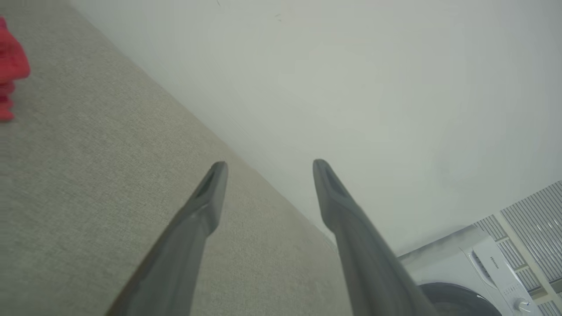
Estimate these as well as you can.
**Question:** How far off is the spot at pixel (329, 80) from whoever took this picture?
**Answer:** Its depth is about 597 mm.

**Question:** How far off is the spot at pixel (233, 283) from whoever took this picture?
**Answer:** Its depth is about 249 mm.

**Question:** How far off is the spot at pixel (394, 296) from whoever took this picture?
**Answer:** Its depth is about 50 mm.

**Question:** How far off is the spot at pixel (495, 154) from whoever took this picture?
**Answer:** Its depth is about 827 mm.

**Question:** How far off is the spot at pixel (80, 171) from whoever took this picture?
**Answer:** Its depth is about 181 mm.

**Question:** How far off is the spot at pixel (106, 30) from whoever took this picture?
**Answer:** Its depth is about 472 mm.

